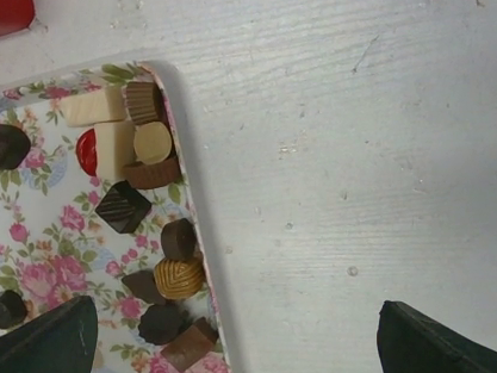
the tray located at (x=28, y=241) distance from lens: 0.374 m.
the chocolate located at (x=122, y=209) distance from lens: 0.324 m.
required jaw opening for the chocolate located at (x=122, y=209): 0.027 m.
